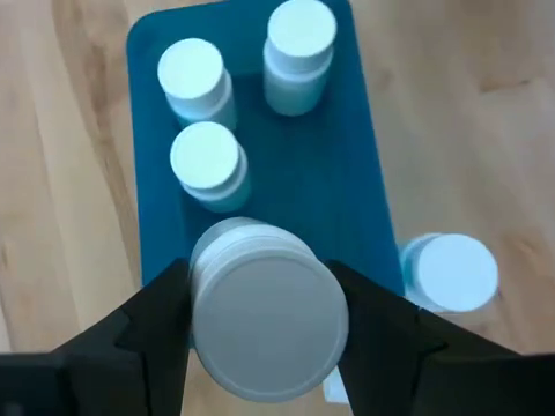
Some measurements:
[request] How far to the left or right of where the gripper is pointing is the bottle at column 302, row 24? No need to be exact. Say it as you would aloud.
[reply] Three centimetres to the right.
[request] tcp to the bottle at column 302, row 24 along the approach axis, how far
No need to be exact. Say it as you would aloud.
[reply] Twelve centimetres.
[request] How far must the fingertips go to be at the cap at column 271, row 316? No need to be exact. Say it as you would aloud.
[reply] Three centimetres.
